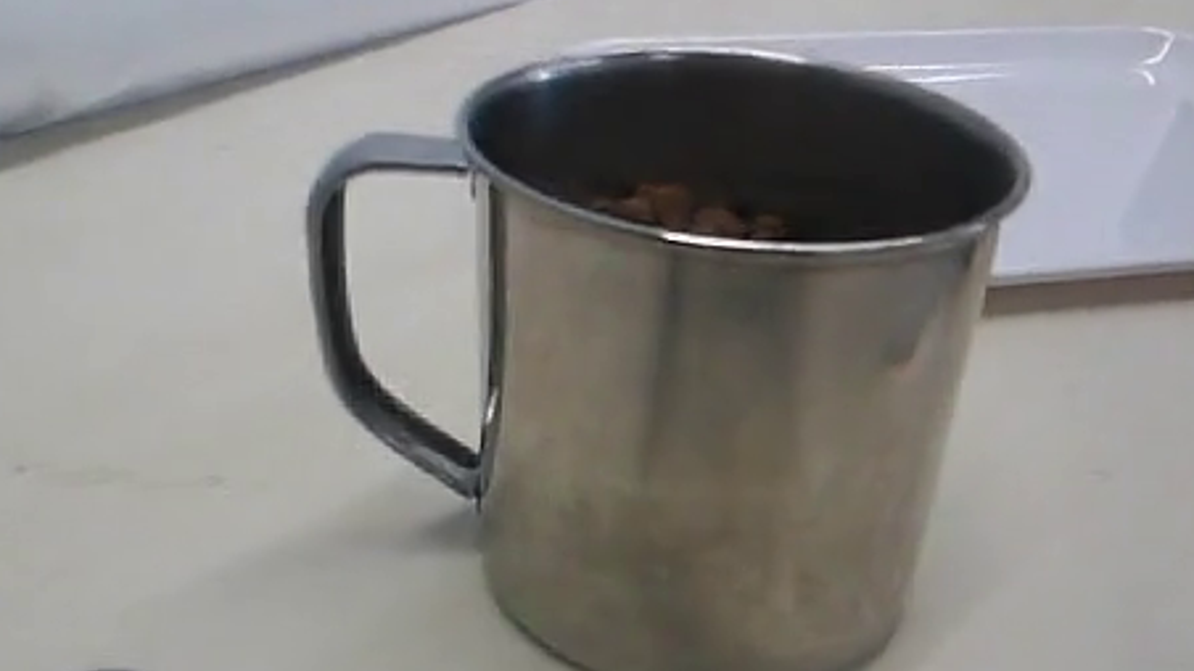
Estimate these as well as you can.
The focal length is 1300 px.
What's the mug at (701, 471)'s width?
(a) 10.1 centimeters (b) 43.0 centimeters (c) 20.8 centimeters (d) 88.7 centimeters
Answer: a
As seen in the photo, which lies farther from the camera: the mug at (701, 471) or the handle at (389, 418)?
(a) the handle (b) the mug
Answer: a
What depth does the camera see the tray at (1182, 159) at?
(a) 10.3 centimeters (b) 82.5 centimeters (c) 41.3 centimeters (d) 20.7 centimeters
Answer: c
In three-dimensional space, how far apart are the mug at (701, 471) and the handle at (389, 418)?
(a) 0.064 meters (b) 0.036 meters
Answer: a
